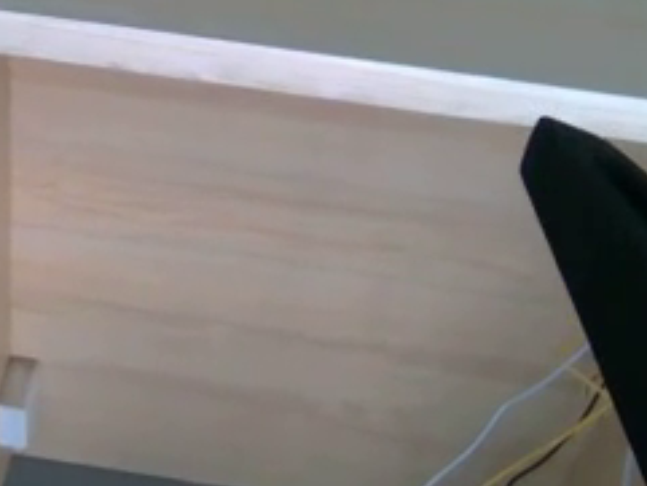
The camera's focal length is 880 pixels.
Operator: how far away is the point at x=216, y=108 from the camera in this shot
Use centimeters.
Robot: ~87.6 cm.
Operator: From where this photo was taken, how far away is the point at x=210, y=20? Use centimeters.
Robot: ~32.1 cm.
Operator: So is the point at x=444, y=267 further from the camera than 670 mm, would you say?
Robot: Yes.
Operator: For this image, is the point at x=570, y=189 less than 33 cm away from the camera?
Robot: Yes.
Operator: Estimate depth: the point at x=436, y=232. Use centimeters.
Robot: ~99.3 cm.
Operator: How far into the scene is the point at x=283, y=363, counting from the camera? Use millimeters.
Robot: ~1119 mm.
